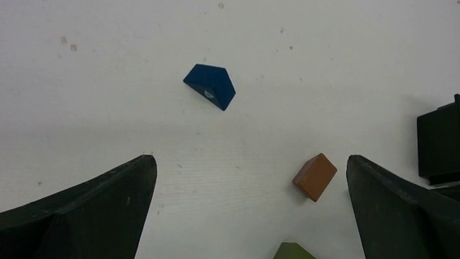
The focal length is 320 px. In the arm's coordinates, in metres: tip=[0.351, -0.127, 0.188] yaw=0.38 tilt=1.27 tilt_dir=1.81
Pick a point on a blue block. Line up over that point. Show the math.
Blue block: at (209, 85)
Spot straight below the gripper: (171, 218)
Offset right in the image ≈ 0.019 m
Offset up in the image ≈ 0.134 m
Image right, in the arm's axes = (cos(yaw), sin(yaw)) = (cos(0.38), sin(0.38)) = (0.929, 0.371)
Image up, in the arm's axes = (-sin(yaw), cos(yaw)) = (-0.371, 0.929)
Move = offset right · image right + offset up · image up = 0.019 · (0.929, 0.371) + 0.134 · (-0.371, 0.929) = (-0.032, 0.132) m
Goal = tip + move = (0.351, -0.127) + (-0.032, 0.132) = (0.319, 0.005) m
Distance to move = √((-0.032)² + 0.132²) = 0.136 m
Already lined up (within 0.02 m)? 0.136 ≥ 0.02, so no
